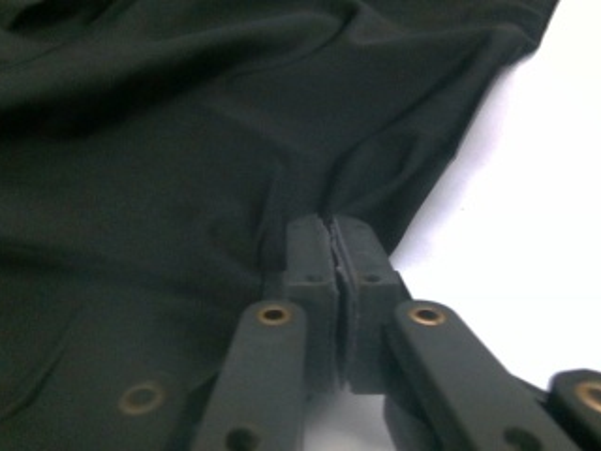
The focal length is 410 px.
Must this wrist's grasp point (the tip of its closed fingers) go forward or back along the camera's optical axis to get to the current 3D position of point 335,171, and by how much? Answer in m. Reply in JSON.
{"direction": "forward", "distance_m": 0.029}

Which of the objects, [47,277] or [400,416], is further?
[47,277]

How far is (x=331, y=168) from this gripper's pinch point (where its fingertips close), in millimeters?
40

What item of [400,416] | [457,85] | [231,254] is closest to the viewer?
[400,416]

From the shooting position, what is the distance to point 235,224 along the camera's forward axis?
133 mm

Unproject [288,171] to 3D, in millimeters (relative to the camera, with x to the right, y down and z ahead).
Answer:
(-4, -18, 141)

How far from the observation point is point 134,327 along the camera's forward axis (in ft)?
0.38

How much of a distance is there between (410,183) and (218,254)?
6.4 cm

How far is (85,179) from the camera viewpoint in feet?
0.48

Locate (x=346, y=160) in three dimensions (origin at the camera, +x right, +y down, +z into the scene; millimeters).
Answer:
(16, -23, 143)

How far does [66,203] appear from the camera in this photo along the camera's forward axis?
139mm

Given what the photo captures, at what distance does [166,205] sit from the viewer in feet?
0.45

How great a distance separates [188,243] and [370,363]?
72mm

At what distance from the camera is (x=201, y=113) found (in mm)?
160

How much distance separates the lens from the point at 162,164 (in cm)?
14.9

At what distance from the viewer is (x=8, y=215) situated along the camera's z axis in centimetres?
13.4

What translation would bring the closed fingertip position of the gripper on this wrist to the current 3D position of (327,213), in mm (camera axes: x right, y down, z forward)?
(3, -10, 21)

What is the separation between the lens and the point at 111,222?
0.13 m

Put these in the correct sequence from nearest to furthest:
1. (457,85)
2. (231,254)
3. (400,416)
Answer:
(400,416)
(231,254)
(457,85)

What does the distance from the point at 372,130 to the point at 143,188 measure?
3.35 inches

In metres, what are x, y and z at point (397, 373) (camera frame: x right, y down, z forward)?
(0.017, 0.025, 0.070)

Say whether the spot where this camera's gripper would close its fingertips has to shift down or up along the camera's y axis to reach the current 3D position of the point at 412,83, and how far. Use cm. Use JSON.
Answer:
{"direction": "up", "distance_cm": 6.1}

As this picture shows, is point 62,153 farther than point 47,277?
Yes

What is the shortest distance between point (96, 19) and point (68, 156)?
0.262 feet

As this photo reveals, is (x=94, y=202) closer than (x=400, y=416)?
No

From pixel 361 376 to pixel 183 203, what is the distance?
0.285 feet

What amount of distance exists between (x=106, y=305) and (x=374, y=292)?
85 millimetres
